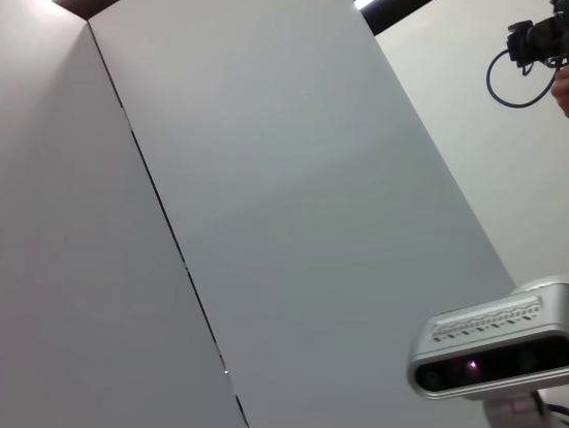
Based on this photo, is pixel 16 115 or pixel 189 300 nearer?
pixel 16 115

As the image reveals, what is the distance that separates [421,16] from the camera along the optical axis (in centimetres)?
261.3

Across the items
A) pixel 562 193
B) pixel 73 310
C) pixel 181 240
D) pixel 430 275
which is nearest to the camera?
pixel 73 310

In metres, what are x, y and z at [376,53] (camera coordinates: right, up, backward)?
(0.131, 0.229, -0.899)

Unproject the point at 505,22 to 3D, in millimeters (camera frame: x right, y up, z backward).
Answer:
(859, 745, -2463)

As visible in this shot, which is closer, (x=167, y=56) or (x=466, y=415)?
(x=466, y=415)

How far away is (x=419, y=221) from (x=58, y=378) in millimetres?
481

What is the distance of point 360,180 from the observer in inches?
34.62

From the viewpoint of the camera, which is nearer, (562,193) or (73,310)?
(73,310)

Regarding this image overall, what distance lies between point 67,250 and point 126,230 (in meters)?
0.136

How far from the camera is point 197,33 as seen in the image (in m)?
1.014

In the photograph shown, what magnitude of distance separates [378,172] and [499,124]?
169.1 centimetres

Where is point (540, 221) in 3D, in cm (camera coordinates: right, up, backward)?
(92.1, -2.8, -226.6)

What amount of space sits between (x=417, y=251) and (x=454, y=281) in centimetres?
6.2

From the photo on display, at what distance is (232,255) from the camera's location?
937 mm

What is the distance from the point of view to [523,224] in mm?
2290

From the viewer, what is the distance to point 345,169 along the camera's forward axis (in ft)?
2.920

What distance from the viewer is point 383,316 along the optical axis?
841 mm

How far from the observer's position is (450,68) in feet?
8.255

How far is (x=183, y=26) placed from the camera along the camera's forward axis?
1025 millimetres

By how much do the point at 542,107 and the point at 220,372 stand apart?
1.880 m

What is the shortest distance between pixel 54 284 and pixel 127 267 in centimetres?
14.4

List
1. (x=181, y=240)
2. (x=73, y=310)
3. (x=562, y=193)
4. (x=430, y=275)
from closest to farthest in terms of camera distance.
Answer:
(x=73, y=310) → (x=430, y=275) → (x=181, y=240) → (x=562, y=193)
